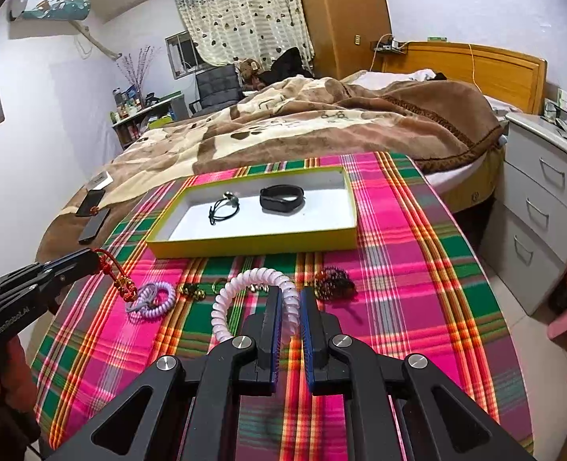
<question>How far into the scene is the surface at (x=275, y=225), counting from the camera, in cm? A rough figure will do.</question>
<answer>33</answer>
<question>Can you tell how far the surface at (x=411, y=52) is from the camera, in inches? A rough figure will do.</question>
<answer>48</answer>
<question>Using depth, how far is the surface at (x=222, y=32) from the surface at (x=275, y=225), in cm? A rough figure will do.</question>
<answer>269</answer>
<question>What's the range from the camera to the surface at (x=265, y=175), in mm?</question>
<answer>391</answer>
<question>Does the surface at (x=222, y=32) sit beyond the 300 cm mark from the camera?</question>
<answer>No.</answer>
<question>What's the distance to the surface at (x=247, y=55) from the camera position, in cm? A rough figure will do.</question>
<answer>211</answer>
